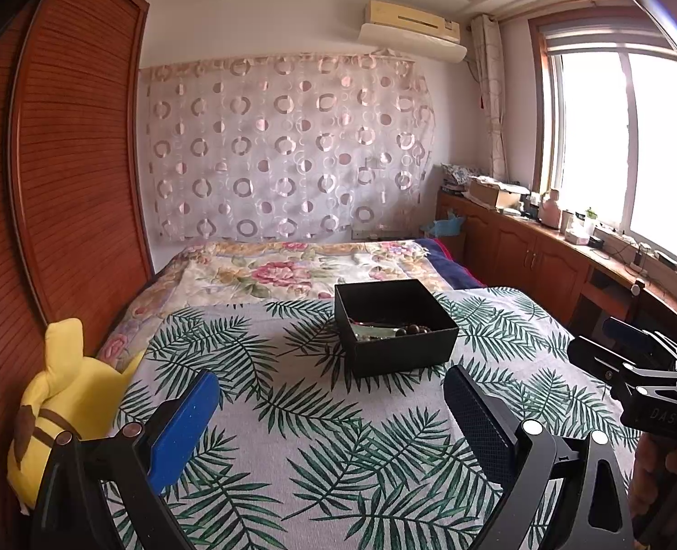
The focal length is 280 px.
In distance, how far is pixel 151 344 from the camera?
326 mm

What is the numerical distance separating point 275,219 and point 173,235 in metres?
0.858

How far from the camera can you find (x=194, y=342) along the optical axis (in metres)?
0.344

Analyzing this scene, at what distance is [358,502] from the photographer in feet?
0.558

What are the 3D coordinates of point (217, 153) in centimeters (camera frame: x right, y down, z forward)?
(-88.6, -91.0, 179.4)

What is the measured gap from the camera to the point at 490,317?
1.373ft

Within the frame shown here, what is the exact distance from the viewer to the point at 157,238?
6.329ft

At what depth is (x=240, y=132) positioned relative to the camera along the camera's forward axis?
176.9 centimetres

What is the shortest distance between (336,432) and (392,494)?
0.083 meters

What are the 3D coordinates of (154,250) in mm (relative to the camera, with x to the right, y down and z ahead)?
(-1518, -225, 1959)

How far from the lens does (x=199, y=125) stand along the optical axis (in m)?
1.671

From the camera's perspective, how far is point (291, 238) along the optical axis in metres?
2.193

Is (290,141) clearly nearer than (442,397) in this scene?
No

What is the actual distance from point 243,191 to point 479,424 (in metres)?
2.144

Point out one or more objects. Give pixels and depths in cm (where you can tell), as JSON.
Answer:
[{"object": "wooden wardrobe", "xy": [73, 173]}, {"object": "black box", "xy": [396, 329]}, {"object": "palm-leaf bedspread", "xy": [314, 441], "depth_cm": 22.6}, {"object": "yellow plush toy", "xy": [66, 399]}]

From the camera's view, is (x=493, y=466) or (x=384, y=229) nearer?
(x=493, y=466)

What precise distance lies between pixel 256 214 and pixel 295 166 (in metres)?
0.471

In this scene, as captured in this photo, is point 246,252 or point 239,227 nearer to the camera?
point 246,252
